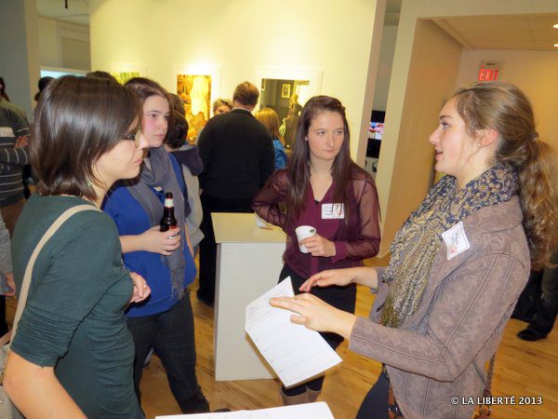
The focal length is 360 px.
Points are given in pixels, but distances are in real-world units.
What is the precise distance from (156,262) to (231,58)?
168 inches

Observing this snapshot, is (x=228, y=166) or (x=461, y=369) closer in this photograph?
(x=461, y=369)

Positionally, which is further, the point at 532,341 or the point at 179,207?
the point at 532,341

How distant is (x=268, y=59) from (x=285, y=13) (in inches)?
22.3

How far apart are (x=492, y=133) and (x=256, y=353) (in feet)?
6.55

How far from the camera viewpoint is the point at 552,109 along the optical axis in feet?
18.7

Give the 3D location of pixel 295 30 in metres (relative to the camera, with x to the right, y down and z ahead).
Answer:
(0.20, -2.17, 4.34)

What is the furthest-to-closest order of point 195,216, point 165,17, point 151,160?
point 165,17 → point 195,216 → point 151,160

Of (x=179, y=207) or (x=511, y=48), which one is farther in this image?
(x=511, y=48)

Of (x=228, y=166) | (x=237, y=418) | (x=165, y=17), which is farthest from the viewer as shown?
(x=165, y=17)

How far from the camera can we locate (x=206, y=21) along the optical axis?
17.0ft

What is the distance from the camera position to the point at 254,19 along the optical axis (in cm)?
469

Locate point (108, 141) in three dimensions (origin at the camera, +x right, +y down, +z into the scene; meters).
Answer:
(-0.39, -0.16, 0.83)

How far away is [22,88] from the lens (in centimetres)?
454

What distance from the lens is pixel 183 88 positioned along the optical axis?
566 cm

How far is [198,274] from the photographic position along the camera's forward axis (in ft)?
13.1

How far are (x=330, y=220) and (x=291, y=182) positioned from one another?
0.91 feet

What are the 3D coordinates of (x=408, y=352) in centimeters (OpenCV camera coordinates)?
(32, 35, 87)

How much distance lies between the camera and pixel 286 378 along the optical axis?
106 cm

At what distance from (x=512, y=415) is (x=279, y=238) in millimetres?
1921

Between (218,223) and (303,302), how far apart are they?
5.05 ft

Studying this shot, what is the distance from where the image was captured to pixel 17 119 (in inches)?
110

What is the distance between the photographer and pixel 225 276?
2195 mm
